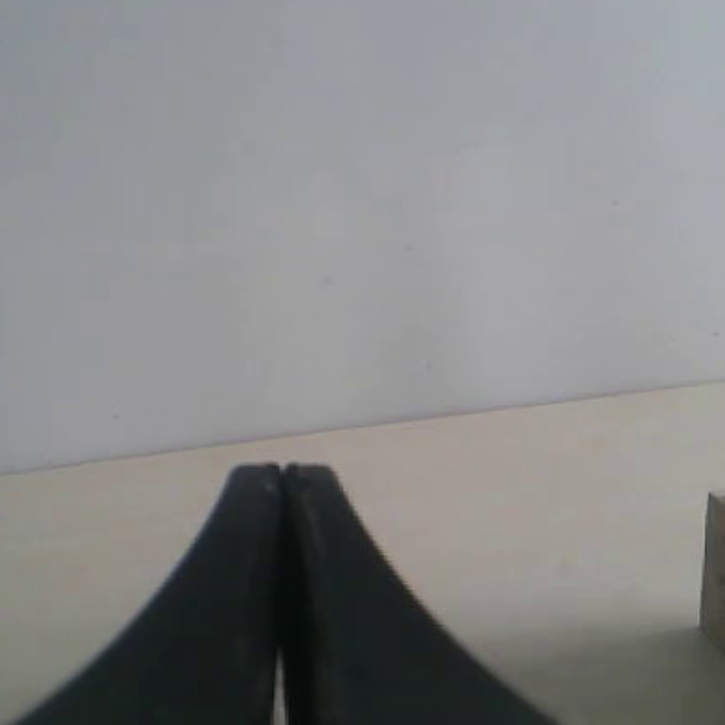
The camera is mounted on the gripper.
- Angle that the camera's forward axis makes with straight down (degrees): 69
